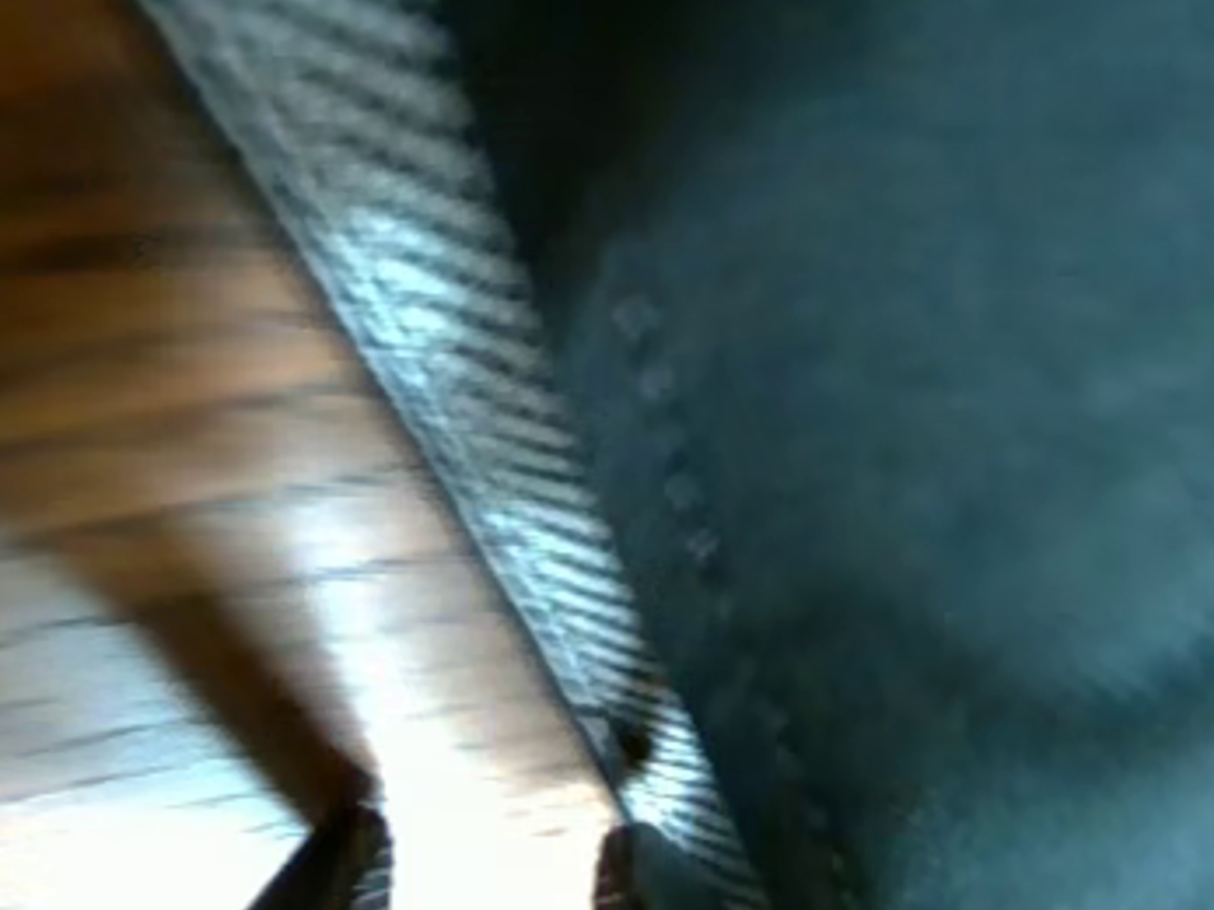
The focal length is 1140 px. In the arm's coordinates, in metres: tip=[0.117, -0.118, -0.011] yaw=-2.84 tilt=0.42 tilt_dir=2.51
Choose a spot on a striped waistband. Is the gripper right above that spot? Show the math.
Striped waistband: pixel (425, 355)
Going straight down, the gripper lands at: (476, 805)
Error right in the image: about -0.003 m
Error up in the image: about 0.052 m
Image right, in the arm's axes = (cos(yaw), sin(yaw)) = (cos(-2.84), sin(-2.84)) = (-0.955, -0.297)
Image up, in the arm's axes = (-sin(yaw), cos(yaw)) = (0.297, -0.955)
Move = error right * image right + error up * image up = -0.003 * (-0.955, -0.297) + 0.052 * (0.297, -0.955) = (0.018, -0.049) m
New position = tip + move = (0.117, -0.118) + (0.018, -0.049) = (0.135, -0.167) m
Length of the move = sqrt(0.018^2 + (-0.049)^2) = 0.052 m
Lined up (within 0.02 m)? 0.052 >= 0.02, so no
